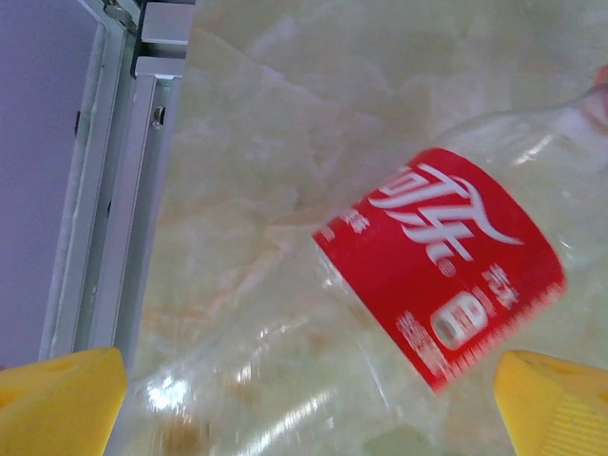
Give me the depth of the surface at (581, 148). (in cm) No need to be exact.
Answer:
roughly 15 cm
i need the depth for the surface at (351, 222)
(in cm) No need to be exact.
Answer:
roughly 10 cm
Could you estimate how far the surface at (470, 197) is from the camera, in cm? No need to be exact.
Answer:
roughly 10 cm
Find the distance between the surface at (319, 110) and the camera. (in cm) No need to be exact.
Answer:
roughly 16 cm
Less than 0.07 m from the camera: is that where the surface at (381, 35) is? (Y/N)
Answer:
N
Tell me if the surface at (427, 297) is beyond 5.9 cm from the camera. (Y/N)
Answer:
Y
